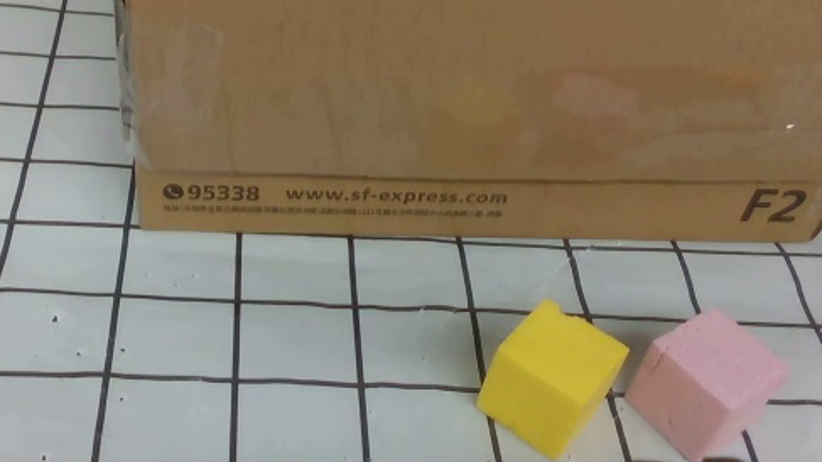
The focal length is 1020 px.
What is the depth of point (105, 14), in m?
0.564
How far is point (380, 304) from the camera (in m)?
0.432
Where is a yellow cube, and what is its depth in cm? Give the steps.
Position in the image: (556, 366)
Edge pixels: (511, 430), (586, 322)
Span in the image = sqrt((586 - 511)^2 + (430 - 322)^2) = 131 px
Physical span ≈ 4.9 cm
Depth = focal length * physical span / span in the image = 1020 * 4.9 / 131 = 38.2 cm
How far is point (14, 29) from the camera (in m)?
0.547
